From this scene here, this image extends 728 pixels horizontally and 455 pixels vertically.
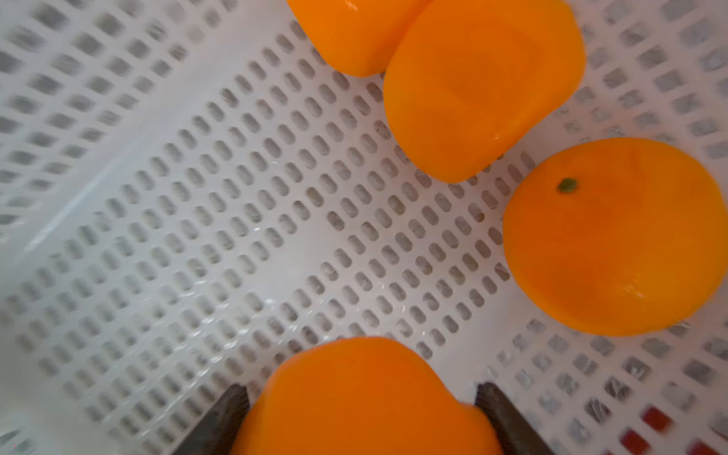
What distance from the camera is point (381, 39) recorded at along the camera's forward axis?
0.396ft

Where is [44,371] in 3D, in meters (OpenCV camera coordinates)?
(-0.153, 0.064, 0.164)

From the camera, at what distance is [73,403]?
0.545ft

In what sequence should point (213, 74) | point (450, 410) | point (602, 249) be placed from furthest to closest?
1. point (213, 74)
2. point (602, 249)
3. point (450, 410)

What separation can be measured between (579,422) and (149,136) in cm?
21.6

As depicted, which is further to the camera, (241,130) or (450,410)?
(241,130)

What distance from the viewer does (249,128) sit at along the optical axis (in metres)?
0.158

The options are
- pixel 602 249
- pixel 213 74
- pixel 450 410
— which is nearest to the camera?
pixel 450 410

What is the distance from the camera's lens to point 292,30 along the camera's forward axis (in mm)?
153

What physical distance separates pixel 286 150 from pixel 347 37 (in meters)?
0.058

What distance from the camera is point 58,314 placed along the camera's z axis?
0.531 feet

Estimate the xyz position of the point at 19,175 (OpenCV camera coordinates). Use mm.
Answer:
(-138, -20, 135)

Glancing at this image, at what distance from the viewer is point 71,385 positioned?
6.52 inches

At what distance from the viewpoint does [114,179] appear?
15.7cm

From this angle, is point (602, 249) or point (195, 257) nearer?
point (602, 249)

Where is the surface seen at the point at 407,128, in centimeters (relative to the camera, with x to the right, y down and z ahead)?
(1.5, -3.3, 11.7)

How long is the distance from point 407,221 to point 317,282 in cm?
5.2

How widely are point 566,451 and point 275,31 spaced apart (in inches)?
6.80

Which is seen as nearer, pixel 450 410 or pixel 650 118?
pixel 450 410

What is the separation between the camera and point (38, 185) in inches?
5.65

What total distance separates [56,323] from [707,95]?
0.927 feet

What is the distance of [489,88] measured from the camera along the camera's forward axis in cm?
10.1

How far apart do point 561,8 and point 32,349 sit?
10.04 inches
